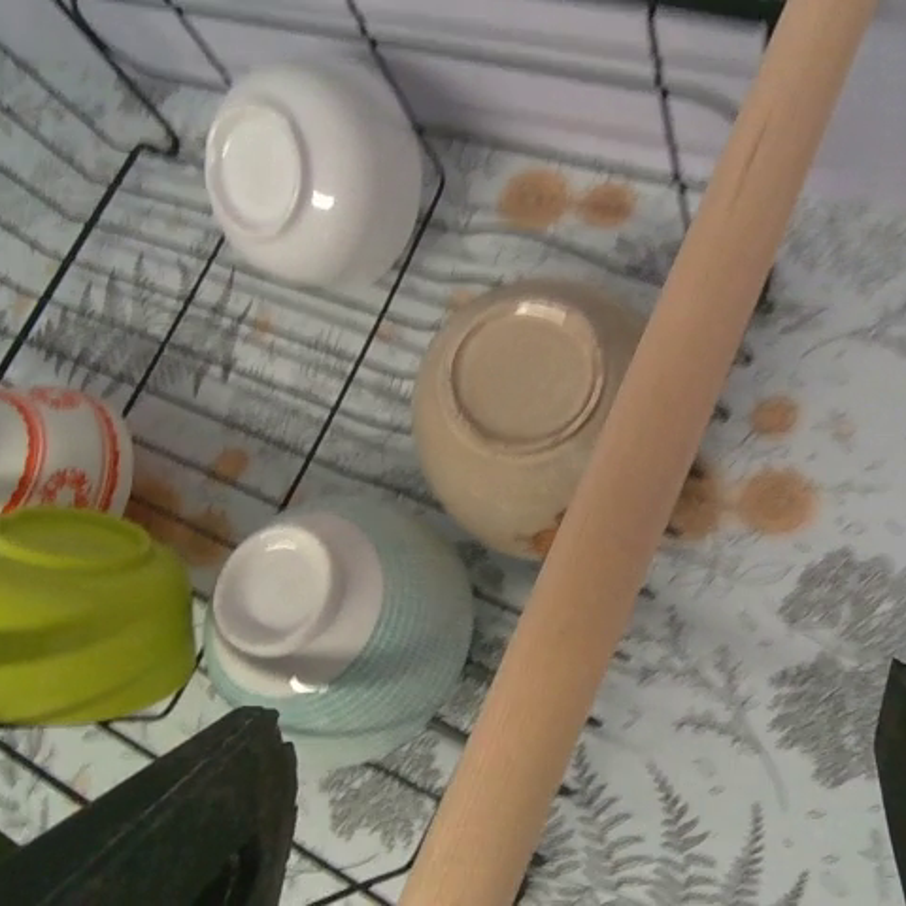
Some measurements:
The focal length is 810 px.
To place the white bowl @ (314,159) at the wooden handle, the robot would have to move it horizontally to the right in the image.
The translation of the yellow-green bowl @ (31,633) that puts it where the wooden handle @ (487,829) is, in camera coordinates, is 17.7 cm to the right, 0.1 cm down and 14.9 cm back.
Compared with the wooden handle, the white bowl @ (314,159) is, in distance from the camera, farther.
